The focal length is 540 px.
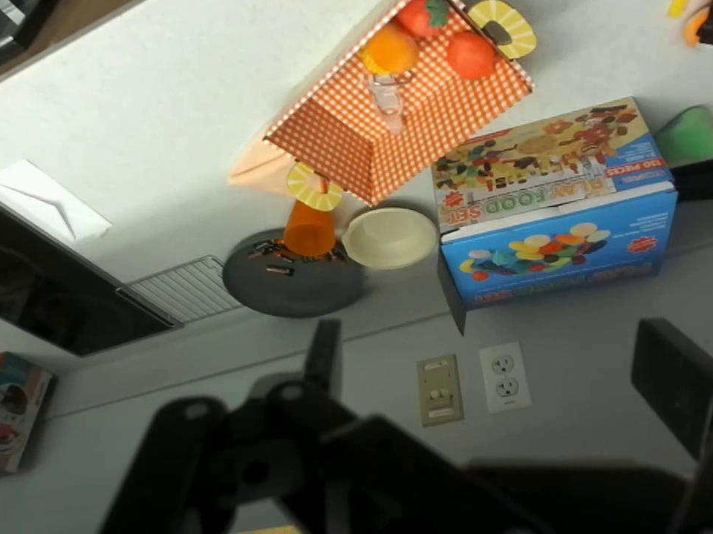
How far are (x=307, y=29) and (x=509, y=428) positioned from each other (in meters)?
0.614

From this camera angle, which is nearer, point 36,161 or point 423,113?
point 423,113

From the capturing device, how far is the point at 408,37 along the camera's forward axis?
588 mm

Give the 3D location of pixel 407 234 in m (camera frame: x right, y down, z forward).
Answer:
(0.086, -0.055, 0.919)

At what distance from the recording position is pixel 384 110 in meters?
0.716

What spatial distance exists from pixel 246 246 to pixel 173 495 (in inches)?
34.32

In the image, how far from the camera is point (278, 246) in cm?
93.4

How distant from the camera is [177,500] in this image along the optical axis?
0.087 metres

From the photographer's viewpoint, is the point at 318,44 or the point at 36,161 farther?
the point at 36,161

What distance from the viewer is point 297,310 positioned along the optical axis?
1.059 meters

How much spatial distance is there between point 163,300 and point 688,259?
0.941 metres

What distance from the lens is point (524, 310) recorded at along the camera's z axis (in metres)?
0.877

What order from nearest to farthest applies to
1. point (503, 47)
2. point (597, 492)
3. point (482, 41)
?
point (597, 492) → point (503, 47) → point (482, 41)

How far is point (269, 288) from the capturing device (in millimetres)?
1029

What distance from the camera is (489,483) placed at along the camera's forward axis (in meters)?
0.083

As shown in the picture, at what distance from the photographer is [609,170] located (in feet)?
2.135

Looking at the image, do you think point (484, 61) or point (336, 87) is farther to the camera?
point (336, 87)

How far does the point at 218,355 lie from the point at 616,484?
3.656ft

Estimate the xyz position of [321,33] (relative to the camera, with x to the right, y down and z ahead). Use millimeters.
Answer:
(-42, -279, 652)

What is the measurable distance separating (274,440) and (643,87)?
759 mm

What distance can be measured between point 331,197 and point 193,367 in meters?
0.625

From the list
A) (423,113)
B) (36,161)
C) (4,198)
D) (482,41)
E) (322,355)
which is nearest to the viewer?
(322,355)

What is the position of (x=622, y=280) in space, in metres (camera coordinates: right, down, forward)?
(0.412, 0.021, 0.828)
